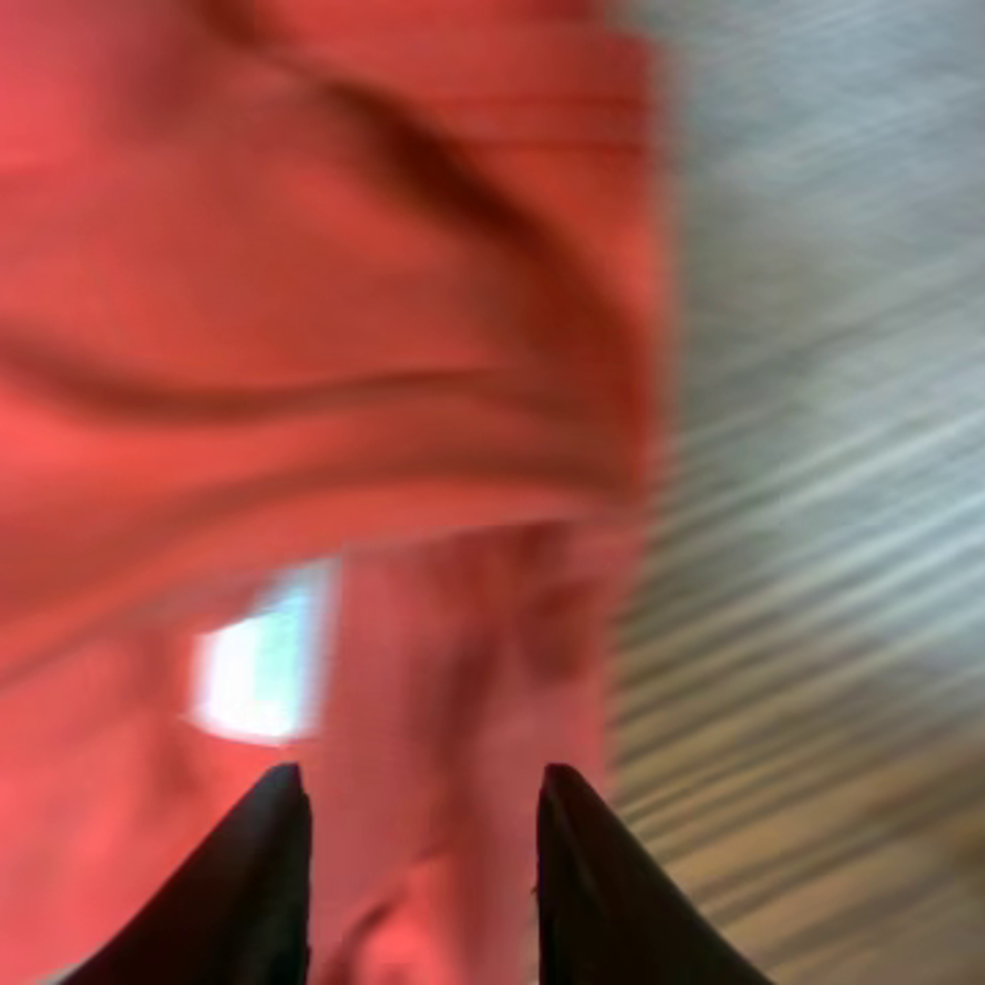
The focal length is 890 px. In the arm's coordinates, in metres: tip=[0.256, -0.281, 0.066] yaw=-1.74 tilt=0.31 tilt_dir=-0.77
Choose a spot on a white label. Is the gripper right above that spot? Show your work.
White label: pixel (261, 655)
Going straight down, the gripper lands at: (353, 589)
Gap right in the image ≈ -0.017 m
Gap up in the image ≈ -0.013 m
Image right, in the arm's axes = (cos(yaw), sin(yaw)) = (cos(-1.74), sin(-1.74)) = (-0.168, -0.986)
Image up, in the arm's axes = (-sin(yaw), cos(yaw)) = (0.986, -0.168)
Move = gap right * image right + gap up * image up = -0.017 * (-0.168, -0.986) + (-0.013) * (0.986, -0.168) = (-0.010, 0.019) m
Goal = tip + move = (0.256, -0.281) + (-0.010, 0.019) = (0.246, -0.262) m
Distance to move = sqrt((-0.010)^2 + 0.019^2) = 0.021 m
Lined up (within 0.02 m)? 0.021 >= 0.02, so no
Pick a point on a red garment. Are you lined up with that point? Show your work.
Red garment: pixel (97, 305)
Going straight down, the gripper lands at: (353, 589)
Gap right in the image ≈ -0.045 m
Gap up in the image ≈ 0.053 m
Image right, in the arm's axes = (cos(yaw), sin(yaw)) = (cos(-1.74), sin(-1.74)) = (-0.168, -0.986)
Image up, in the arm's axes = (-sin(yaw), cos(yaw)) = (0.986, -0.168)
Move = gap right * image right + gap up * image up = -0.045 * (-0.168, -0.986) + 0.053 * (0.986, -0.168) = (0.060, 0.035) m
Goal = tip + move = (0.256, -0.281) + (0.060, 0.035) = (0.316, -0.246) m
Distance to move = sqrt(0.060^2 + 0.035^2) = 0.069 m
Lined up (within 0.02 m)? 0.069 >= 0.02, so no
